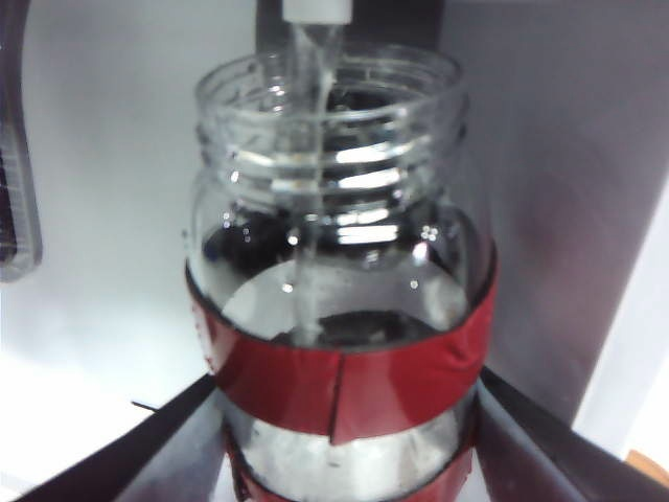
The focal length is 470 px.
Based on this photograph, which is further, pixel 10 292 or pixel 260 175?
pixel 10 292

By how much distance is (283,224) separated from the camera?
3.30 inches

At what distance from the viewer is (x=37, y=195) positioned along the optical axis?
0.155m

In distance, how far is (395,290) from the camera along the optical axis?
8.3 centimetres

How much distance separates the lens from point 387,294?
8.3 centimetres

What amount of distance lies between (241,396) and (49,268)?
13.6 centimetres

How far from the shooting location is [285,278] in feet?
0.269

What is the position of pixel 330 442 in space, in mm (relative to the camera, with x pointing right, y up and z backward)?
(-2, -34, -83)

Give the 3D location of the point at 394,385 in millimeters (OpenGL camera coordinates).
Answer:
(9, -23, -81)

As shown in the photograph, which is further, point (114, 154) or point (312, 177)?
point (114, 154)

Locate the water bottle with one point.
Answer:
(336, 261)

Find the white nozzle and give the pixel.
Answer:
(318, 12)

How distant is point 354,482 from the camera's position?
0.085 metres

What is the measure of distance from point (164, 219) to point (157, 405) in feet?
0.377

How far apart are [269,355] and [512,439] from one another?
4.1 cm

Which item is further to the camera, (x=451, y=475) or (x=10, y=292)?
(x=10, y=292)

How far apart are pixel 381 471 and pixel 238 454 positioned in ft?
0.090

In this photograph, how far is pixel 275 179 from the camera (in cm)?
8.3

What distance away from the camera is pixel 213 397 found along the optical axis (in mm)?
90
